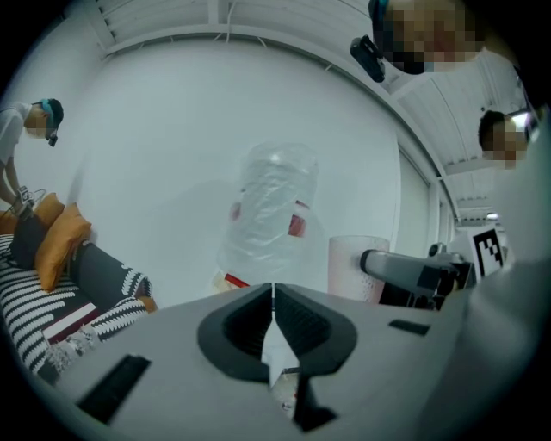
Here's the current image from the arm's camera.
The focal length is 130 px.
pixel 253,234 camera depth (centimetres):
33.0
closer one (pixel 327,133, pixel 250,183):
pixel 250,183
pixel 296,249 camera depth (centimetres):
38.1
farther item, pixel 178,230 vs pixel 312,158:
pixel 178,230
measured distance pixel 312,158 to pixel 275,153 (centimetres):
11.9
